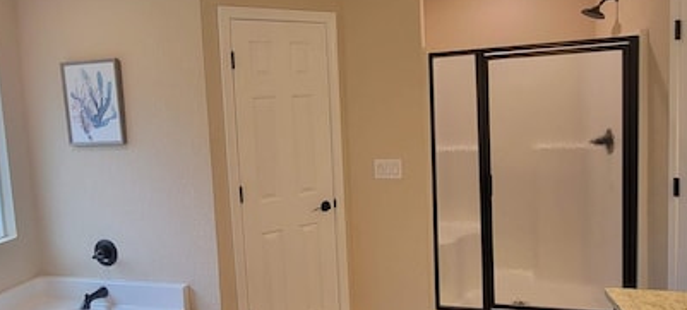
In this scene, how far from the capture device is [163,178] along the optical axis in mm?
2573

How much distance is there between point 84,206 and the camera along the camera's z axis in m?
2.71

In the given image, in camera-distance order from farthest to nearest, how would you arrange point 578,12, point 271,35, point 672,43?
point 578,12 → point 271,35 → point 672,43

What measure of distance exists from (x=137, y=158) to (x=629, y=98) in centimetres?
260

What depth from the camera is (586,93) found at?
9.08 feet

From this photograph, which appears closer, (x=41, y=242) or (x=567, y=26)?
(x=41, y=242)

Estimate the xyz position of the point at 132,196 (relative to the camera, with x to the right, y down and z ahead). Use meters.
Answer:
(-1.15, 0.22, 2.63)

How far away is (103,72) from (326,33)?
1.22m

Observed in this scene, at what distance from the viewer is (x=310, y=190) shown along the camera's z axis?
9.33 ft

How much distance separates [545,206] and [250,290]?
1.75 m

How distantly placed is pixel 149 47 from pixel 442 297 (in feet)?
7.32

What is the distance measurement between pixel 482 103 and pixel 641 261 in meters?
1.17

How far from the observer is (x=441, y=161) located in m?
2.99

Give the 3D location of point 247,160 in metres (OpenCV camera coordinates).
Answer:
(-0.52, 0.03, 2.64)

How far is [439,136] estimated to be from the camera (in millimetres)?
2970

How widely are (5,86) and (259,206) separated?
1532 millimetres

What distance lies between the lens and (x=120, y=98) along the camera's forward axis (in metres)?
2.55

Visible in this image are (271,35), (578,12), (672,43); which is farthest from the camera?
(578,12)

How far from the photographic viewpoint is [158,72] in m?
2.50

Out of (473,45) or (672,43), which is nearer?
(672,43)

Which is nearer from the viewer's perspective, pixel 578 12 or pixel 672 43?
pixel 672 43

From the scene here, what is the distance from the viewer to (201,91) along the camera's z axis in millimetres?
2471

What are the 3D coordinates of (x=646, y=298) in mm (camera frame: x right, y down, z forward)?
(926, 440, 1590)
